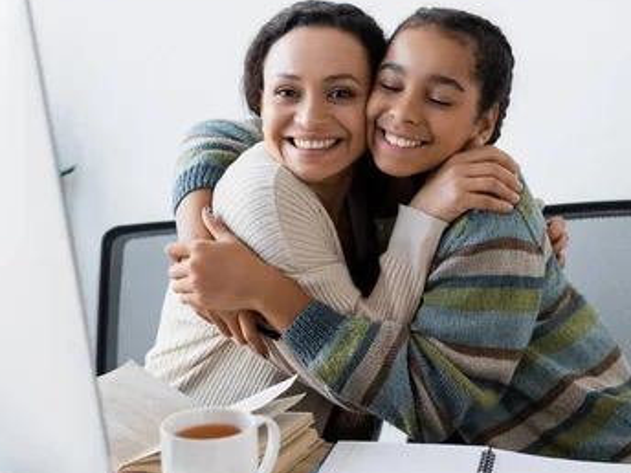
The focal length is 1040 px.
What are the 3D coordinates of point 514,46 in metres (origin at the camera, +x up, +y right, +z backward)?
(0.34, 0.36, -1.88)

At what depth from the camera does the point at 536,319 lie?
1207mm

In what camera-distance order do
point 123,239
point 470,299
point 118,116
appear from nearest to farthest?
point 470,299, point 123,239, point 118,116

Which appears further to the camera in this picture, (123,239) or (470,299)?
(123,239)

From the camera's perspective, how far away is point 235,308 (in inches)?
44.1

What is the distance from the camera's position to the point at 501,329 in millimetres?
1095

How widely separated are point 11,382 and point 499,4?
4.53ft

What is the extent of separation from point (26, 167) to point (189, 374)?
0.68m

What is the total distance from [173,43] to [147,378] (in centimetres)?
117

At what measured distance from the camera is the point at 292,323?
108cm

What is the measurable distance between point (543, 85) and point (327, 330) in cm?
98

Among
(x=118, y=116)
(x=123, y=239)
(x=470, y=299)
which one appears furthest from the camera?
(x=118, y=116)

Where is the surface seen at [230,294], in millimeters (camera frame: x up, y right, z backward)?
(-61, -91, -1108)

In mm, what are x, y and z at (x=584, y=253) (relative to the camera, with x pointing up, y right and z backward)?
(-26, 398, -1542)

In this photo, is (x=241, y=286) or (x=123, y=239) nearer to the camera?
(x=241, y=286)

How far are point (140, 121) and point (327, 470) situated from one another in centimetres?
138

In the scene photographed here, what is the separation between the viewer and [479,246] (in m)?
1.11

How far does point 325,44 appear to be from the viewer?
1224 millimetres

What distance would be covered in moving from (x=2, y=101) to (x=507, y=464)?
1.92 feet

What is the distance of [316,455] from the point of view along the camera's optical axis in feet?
3.40

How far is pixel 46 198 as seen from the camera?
622 mm

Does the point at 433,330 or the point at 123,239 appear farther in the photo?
the point at 123,239

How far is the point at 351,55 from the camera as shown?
123 cm
